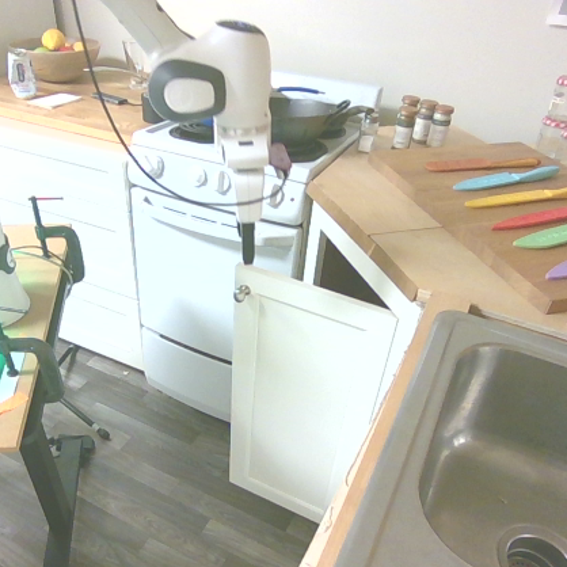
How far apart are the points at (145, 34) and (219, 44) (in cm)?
15.0
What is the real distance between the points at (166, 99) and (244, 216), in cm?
19.5
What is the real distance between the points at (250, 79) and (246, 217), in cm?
19.0
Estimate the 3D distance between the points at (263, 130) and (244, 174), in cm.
7.7
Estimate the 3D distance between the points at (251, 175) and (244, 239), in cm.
12.7
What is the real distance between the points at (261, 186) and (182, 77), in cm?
18.0
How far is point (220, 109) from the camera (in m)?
0.754
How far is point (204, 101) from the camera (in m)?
0.740
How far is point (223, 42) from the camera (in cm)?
71.7
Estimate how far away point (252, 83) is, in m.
0.743
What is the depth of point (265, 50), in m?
0.734
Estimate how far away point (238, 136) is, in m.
0.784
